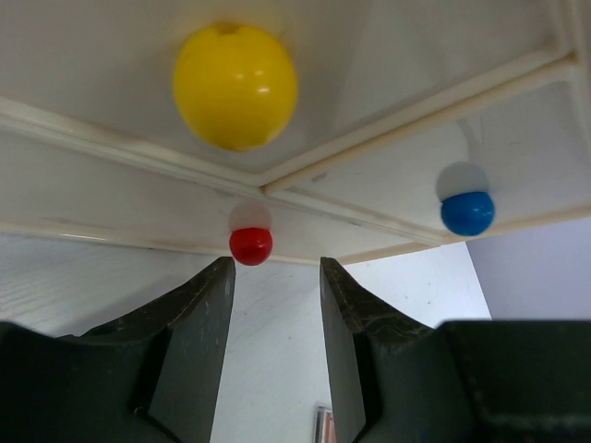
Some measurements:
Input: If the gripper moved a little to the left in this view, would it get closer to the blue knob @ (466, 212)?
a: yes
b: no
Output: b
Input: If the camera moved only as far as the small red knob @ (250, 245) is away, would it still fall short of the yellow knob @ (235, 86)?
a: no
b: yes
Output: a
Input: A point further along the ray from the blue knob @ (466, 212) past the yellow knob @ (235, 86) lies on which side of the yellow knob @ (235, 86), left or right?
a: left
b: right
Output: a
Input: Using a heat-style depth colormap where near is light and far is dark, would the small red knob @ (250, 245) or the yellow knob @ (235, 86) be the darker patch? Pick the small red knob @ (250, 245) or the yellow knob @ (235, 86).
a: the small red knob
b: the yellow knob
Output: a
